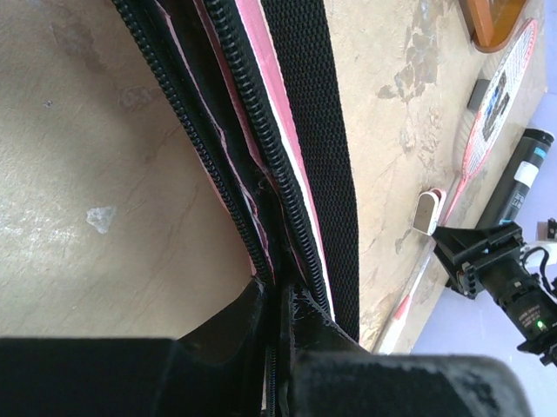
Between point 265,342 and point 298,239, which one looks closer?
point 265,342

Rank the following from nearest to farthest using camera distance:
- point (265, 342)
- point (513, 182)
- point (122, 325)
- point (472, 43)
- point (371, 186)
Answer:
point (265, 342) < point (122, 325) < point (371, 186) < point (472, 43) < point (513, 182)

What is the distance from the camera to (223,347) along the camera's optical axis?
0.249 ft

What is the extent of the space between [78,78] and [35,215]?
2.78 inches

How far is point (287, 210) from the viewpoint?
0.367 ft

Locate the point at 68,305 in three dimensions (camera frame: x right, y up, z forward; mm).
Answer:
(-121, -56, 222)

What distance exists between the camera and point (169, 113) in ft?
0.718

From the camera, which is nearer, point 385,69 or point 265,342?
point 265,342

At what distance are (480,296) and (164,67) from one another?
34.34 inches

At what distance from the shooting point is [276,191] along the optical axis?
0.113 metres

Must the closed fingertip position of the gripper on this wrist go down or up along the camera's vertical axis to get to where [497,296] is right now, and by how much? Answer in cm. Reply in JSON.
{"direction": "down", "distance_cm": 9.2}

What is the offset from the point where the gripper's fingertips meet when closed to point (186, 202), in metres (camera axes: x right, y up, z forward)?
(-0.062, 0.030, 0.103)

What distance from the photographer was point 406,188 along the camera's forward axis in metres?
0.475

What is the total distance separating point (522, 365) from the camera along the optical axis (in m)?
0.717

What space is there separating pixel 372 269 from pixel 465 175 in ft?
0.828

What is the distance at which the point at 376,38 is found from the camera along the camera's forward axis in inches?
12.60

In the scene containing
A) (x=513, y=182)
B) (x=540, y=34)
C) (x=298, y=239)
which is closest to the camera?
(x=298, y=239)

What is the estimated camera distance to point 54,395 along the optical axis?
32 millimetres

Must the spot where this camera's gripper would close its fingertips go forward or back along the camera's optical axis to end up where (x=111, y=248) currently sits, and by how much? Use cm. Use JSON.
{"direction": "forward", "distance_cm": 7.9}

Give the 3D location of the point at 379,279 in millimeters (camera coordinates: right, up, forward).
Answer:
(146, -102, 527)

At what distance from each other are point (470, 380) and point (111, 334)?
0.858ft

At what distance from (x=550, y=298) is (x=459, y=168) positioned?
0.232 meters

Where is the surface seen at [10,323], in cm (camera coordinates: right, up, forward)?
(-14.1, -6.1, 20.4)

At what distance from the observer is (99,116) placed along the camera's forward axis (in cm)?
19.5

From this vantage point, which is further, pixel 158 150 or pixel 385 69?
pixel 385 69

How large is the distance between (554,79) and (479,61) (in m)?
0.430

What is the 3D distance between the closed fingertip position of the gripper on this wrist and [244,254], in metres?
0.165
